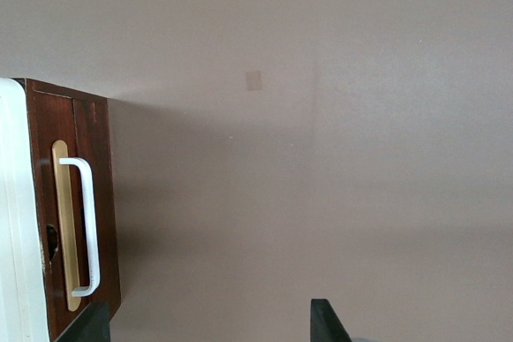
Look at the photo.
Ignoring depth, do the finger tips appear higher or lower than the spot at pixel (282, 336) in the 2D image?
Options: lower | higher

higher

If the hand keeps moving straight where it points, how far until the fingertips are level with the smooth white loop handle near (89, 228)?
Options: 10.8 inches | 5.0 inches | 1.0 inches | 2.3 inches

10.8 inches

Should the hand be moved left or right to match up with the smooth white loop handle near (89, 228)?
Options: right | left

left

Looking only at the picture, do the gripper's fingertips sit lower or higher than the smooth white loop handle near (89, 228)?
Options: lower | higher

lower

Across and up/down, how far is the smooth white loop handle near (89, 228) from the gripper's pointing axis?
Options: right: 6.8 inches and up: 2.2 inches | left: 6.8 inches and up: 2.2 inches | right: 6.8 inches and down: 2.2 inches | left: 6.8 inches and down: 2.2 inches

left: 6.8 inches and down: 2.2 inches

